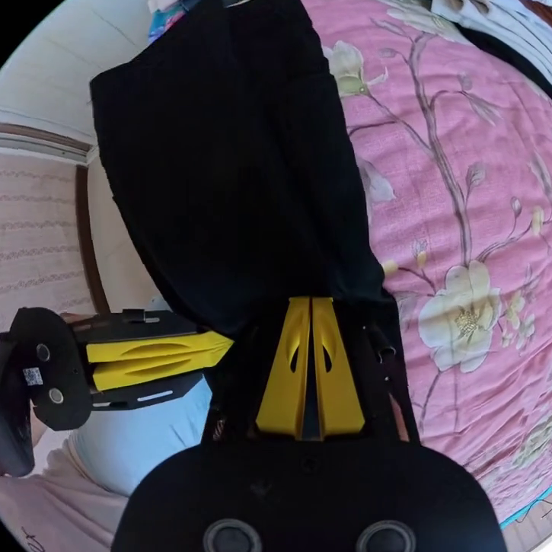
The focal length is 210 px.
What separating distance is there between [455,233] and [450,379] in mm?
147

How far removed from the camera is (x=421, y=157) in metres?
0.136

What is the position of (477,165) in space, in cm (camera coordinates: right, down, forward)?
(17.2, -10.6, 12.0)

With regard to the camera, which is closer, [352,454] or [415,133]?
[352,454]

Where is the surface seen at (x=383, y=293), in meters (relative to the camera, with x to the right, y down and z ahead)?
(0.088, 0.014, 0.161)

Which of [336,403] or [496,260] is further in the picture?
[496,260]

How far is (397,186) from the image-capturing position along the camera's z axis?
148 millimetres

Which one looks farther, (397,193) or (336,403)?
(397,193)

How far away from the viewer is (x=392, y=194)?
150mm

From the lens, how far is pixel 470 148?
12.0cm

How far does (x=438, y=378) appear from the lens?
0.155m

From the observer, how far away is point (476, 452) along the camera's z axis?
150mm

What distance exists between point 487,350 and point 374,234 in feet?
0.560

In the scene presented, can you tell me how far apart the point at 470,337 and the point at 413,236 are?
0.382ft

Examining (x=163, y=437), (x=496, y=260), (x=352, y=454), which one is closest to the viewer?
(x=352, y=454)

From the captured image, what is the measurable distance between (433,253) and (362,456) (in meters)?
0.167

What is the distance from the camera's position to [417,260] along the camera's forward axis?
151 millimetres

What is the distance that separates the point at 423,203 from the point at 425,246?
0.118 ft

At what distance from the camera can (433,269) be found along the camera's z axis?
14.7 cm

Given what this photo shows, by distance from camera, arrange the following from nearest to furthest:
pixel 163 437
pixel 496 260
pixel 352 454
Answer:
pixel 352 454
pixel 496 260
pixel 163 437

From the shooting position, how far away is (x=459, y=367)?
0.481ft

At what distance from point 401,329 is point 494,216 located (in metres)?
0.140

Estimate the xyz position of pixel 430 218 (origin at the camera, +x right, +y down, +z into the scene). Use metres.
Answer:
(0.124, -0.051, 0.142)
